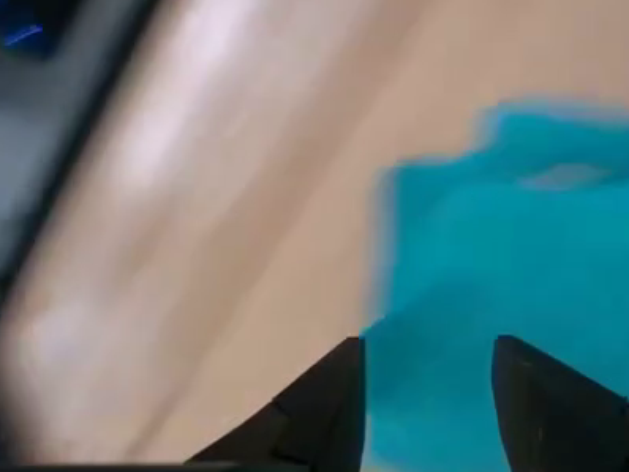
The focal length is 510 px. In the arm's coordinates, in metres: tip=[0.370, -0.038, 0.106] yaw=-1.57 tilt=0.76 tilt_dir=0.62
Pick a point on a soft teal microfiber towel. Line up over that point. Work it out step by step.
Soft teal microfiber towel: at (612, 267)
Going straight down, the gripper lands at: (537, 381)
Error right in the picture ≈ 0.032 m
Error up in the picture ≈ 0.042 m
Picture right, in the arm's axes = (cos(yaw), sin(yaw)) = (cos(-1.57), sin(-1.57)) = (0.001, -1.000)
Picture up, in the arm's axes = (-sin(yaw), cos(yaw)) = (1.000, 0.001)
Move = error right · picture right + error up · picture up = 0.032 · (0.001, -1.000) + 0.042 · (1.000, 0.001) = (0.042, -0.032) m
New position = tip + move = (0.370, -0.038) + (0.042, -0.032) = (0.412, -0.070) m
Distance to move = √(0.042² + (-0.032)²) = 0.053 m
Lined up already (within 0.02 m)? 0.053 ≥ 0.02, so no
